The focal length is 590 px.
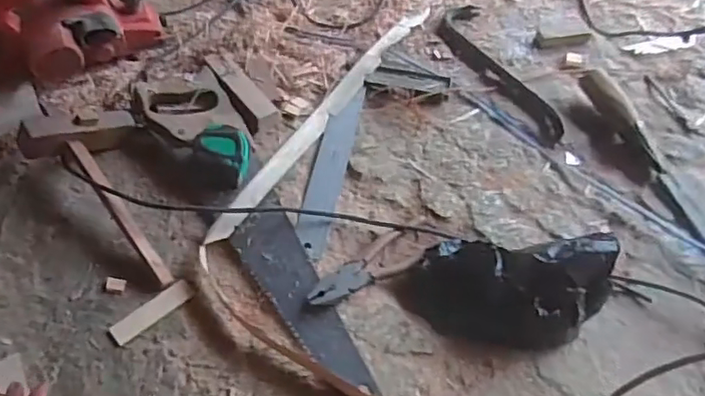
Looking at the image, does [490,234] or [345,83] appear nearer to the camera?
[490,234]

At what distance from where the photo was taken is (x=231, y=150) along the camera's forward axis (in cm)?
71.1

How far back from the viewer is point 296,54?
35.24 inches

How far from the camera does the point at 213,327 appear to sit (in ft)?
2.022

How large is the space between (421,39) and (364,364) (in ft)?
1.821

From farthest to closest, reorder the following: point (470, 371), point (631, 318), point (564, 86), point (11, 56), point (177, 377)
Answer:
point (564, 86) → point (11, 56) → point (631, 318) → point (470, 371) → point (177, 377)

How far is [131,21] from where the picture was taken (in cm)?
83.1

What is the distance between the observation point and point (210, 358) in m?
0.593

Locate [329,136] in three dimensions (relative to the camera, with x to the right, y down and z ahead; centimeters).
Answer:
(-3.5, -8.4, 81.3)

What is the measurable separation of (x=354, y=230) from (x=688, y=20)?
69.4cm

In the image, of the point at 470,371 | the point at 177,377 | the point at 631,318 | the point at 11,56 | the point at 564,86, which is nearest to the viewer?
the point at 177,377

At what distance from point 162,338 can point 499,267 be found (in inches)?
14.18

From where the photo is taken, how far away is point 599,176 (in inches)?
32.69

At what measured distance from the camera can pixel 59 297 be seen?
0.608m

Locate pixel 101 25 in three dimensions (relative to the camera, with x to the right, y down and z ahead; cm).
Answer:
(-34.5, -23.8, 76.8)

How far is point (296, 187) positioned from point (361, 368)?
0.812ft

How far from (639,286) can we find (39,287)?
676 millimetres

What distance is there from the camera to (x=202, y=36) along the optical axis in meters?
0.901

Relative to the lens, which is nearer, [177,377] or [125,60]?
[177,377]

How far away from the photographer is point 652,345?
2.256ft

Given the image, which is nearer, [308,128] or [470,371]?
[470,371]

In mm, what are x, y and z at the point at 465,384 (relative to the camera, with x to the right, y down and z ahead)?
(110, 190, 623)

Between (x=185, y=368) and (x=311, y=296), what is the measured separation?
0.505 ft
